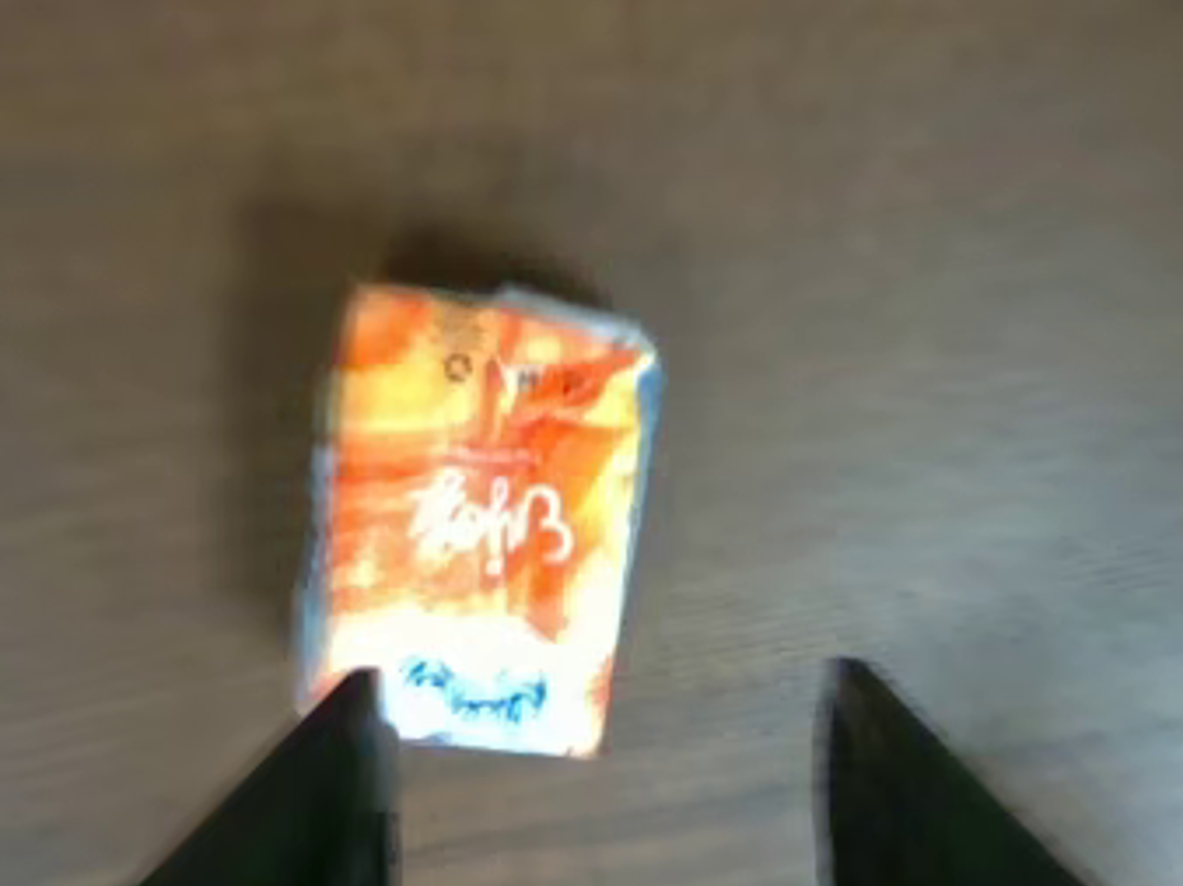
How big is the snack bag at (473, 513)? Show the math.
Real size ≈ 7.6 cm
Endpoints: (438, 739), (509, 293)
Size in pixels = √((509 - 438)² + (739 - 293)²) = 452 px
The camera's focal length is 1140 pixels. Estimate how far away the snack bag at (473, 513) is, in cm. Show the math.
Distance = focal length × real size / size in pixels = 1140 × 7.6 / 452 = 19.2 cm
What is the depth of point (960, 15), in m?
0.223
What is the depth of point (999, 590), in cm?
24.1
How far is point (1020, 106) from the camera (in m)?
0.228
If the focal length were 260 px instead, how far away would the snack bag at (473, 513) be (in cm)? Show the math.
Distance = focal length × real size / size in pixels = 260 × 7.6 / 452 = 4.4 cm
